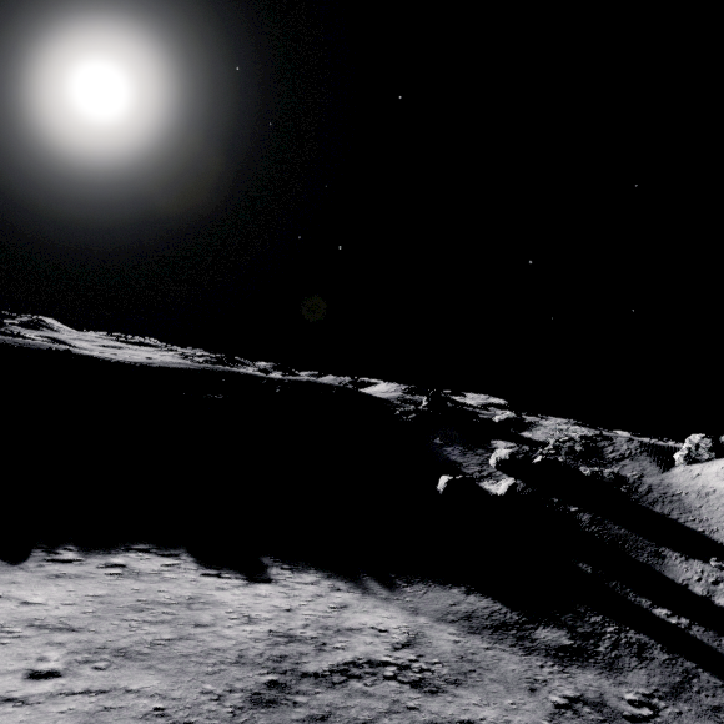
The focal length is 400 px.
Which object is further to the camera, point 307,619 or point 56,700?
point 307,619

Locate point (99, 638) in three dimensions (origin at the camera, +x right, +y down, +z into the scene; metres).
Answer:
(-8.14, 8.63, 12.46)

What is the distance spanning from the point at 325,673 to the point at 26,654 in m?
8.57

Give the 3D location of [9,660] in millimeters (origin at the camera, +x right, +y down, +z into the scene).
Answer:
(-9573, 8175, 10965)

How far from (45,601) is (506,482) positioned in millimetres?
29015

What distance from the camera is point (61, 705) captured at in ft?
32.3

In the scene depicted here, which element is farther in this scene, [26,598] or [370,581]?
[370,581]

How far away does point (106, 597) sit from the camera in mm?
14640

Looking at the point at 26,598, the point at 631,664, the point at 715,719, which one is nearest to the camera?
the point at 26,598

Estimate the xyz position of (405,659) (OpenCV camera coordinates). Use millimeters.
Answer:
(1620, 11088, 14592)

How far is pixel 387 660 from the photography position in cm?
1426

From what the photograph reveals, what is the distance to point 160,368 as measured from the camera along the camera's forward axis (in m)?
45.6

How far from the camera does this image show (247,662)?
12583mm

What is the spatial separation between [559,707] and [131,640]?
1493 cm

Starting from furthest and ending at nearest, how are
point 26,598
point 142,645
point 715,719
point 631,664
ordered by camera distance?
1. point 631,664
2. point 715,719
3. point 26,598
4. point 142,645

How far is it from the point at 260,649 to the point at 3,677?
22.0 ft

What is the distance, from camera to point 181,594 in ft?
51.6

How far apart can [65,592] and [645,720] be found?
2192 centimetres

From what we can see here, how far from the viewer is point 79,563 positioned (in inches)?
653

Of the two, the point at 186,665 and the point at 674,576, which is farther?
the point at 674,576

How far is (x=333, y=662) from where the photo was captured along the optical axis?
13.5m

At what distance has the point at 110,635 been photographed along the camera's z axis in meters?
12.7

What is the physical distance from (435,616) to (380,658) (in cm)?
519
